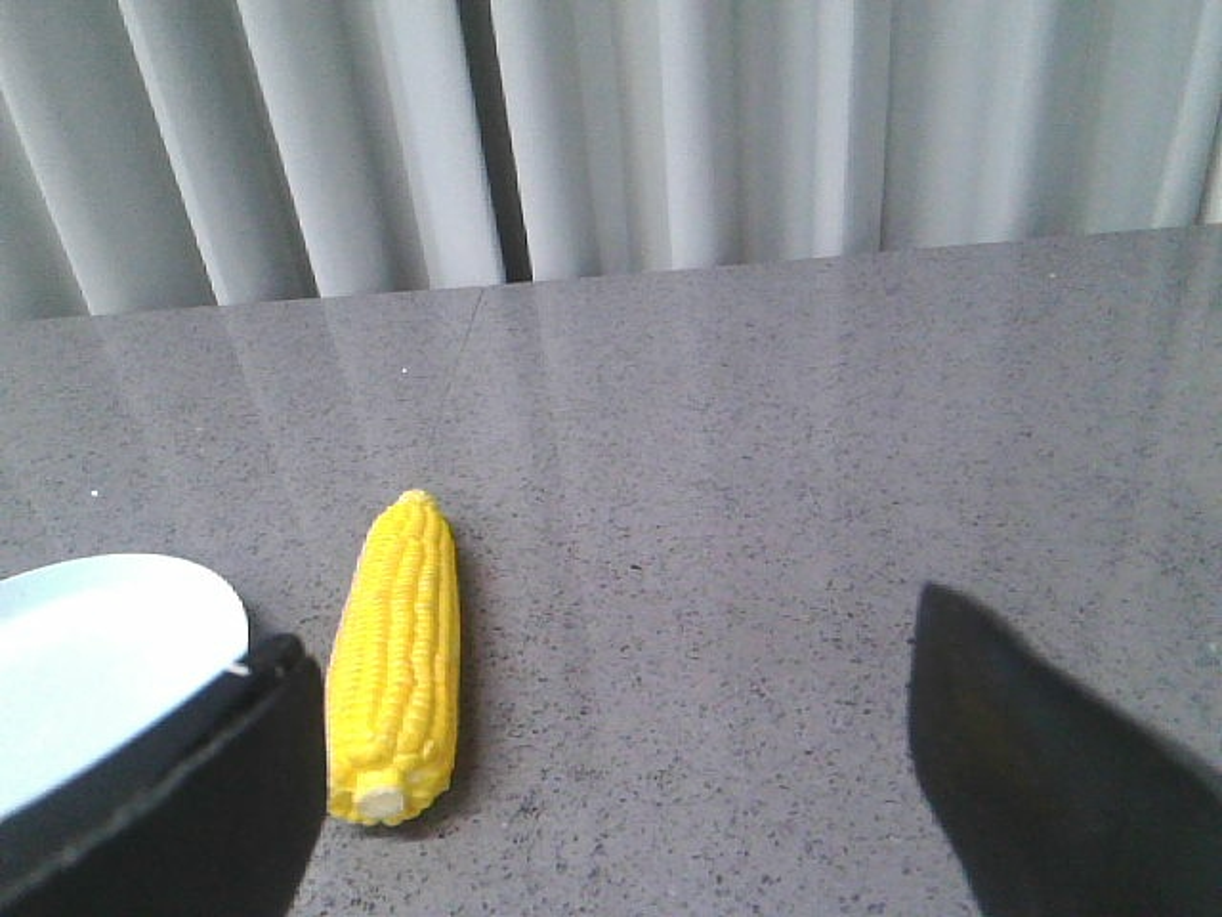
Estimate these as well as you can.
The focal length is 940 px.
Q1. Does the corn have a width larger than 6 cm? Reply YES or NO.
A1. NO

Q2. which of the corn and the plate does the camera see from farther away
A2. the plate

